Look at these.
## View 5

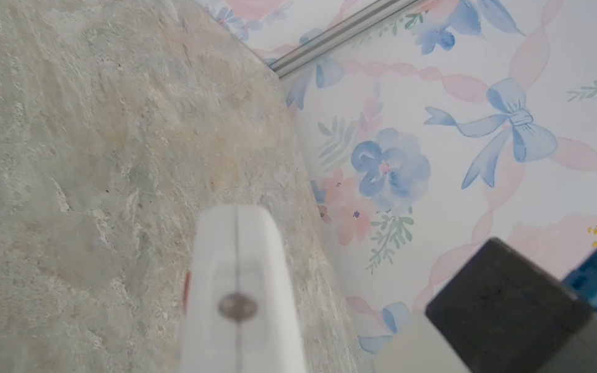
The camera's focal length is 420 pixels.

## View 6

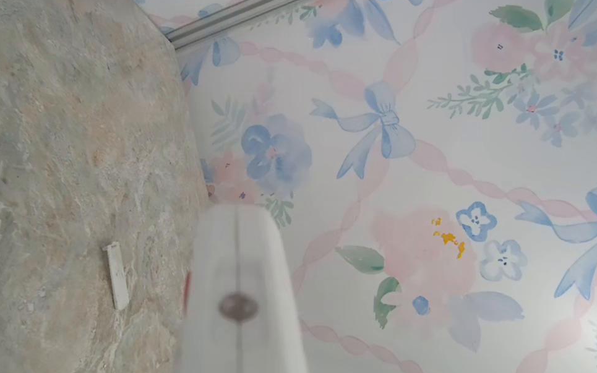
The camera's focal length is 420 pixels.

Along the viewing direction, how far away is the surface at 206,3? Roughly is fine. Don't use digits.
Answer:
Seven hundred ninety millimetres
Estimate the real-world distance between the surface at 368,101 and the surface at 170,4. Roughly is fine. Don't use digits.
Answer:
Four hundred fourteen millimetres
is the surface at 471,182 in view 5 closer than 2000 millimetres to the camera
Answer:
Yes
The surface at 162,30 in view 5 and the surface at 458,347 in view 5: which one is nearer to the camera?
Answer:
The surface at 458,347 in view 5
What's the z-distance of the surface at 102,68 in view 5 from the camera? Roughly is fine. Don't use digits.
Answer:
Three hundred fifty-eight millimetres
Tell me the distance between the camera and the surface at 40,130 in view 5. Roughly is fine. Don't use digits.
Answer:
Two hundred seventy-one millimetres
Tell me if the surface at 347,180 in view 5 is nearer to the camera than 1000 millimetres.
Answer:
Yes
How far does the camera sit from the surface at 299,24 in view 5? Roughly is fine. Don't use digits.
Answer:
Eight hundred twenty-two millimetres
